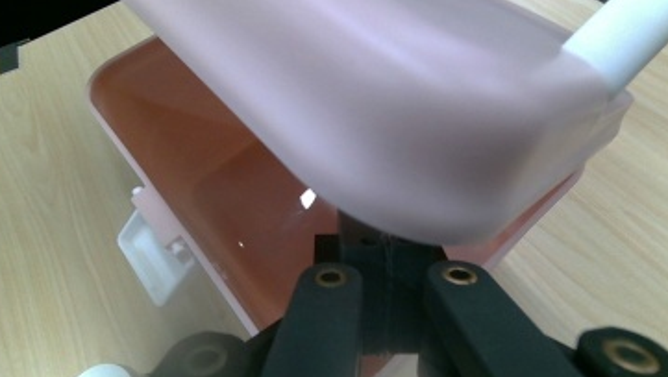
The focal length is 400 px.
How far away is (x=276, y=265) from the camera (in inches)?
11.28

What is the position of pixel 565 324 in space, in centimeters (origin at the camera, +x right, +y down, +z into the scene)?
(14.5, 8.6, 25.1)

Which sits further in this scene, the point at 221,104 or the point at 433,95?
the point at 221,104

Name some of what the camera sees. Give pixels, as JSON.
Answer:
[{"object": "lid", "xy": [387, 106]}]

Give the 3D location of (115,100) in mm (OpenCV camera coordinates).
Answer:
(-127, -51, 233)

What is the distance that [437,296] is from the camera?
0.222ft

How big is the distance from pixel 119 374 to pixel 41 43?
0.412 meters

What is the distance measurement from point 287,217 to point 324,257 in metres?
0.218

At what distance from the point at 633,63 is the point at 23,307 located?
14.74 inches

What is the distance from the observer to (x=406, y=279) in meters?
0.081

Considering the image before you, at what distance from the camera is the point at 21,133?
380 millimetres

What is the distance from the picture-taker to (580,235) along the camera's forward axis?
0.278 metres

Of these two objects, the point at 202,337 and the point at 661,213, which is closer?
the point at 202,337

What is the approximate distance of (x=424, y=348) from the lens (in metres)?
0.078

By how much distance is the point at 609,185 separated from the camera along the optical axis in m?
0.294

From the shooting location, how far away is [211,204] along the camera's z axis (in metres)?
0.316

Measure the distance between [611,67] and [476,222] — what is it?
0.046m

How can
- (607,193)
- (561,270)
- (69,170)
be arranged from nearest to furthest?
1. (561,270)
2. (607,193)
3. (69,170)
